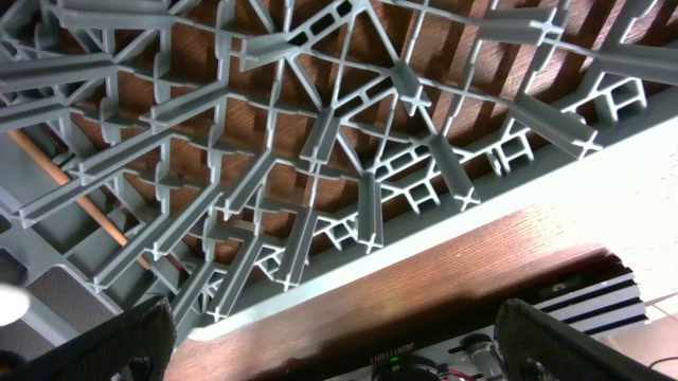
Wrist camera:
Question: Pixel (267,357) closer than 0.58 metres to the lens?
Answer: yes

Question: So how far away from us is pixel (375,332) in this picture? Tell me briefly.
Answer: Roughly 0.336 metres from the viewpoint.

Question: Camera-to-pixel (99,56) range? Answer in a sentence.
Answer: The depth is 0.213 metres.

Question: Pixel (517,268) — depth? Tell me briefly.
Answer: Depth: 0.287 metres.

